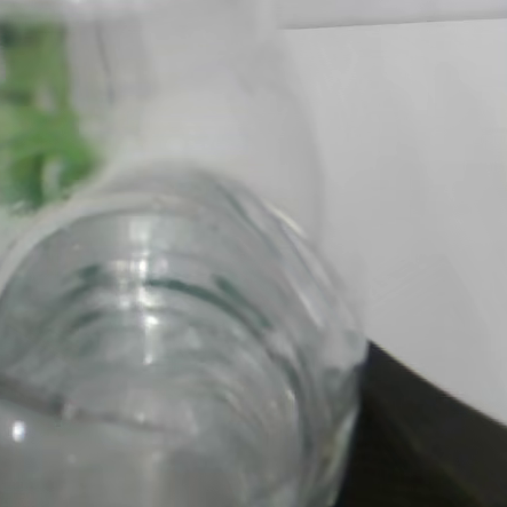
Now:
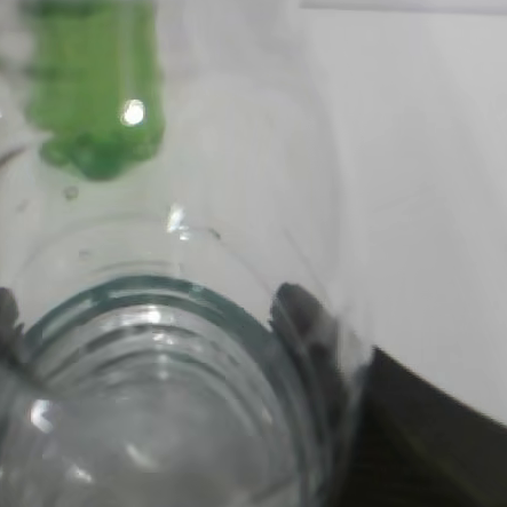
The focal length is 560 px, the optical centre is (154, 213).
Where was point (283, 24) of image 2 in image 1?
[248, 44]
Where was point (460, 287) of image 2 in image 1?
[404, 308]
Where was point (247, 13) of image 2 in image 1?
[213, 36]
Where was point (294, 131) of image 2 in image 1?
[247, 151]
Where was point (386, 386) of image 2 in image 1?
on the gripper
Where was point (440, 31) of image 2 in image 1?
[411, 36]
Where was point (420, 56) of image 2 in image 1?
[387, 64]
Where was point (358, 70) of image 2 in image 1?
[320, 84]
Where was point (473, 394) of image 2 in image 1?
hidden
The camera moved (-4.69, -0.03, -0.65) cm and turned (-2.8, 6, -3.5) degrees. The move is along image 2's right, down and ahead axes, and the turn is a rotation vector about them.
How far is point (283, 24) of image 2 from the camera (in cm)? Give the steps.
Match in image 1: (248, 44)
Lens distortion: small
Corrected for the turn = (248, 44) rotated by (2.8, -6, 3.5) degrees = (201, 20)
Shift in x = 201 − 283 = -82 px
Pixels from centre = 201 − 154 = 47 px
Depth = (focal length × move right − pixels from centre × move ahead) ÷ shift = (560 × (-4.69) − 47 × (-0.65)) ÷ (-82) = (-2626.4 − (-30.55)) ÷ (-82) = -2595.85 ÷ (-82) = 31.7 cm
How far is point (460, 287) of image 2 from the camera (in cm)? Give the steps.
Match in image 1: (404, 308)
Lens distortion: small
Corrected for the turn = (404, 308) rotated by (2.8, -6, 3.5) degrees = (330, 290)
Shift in x = 330 − 460 = -130 px
Pixels from centre = 330 − 154 = 176 px
Depth = (focal length × move right − pixels from centre × move ahead) ÷ shift = (560 × (-4.69) − 176 × (-0.65)) ÷ (-130) = (-2626.4 − (-114.4)) ÷ (-130) = -2512 ÷ (-130) = 19.3 cm
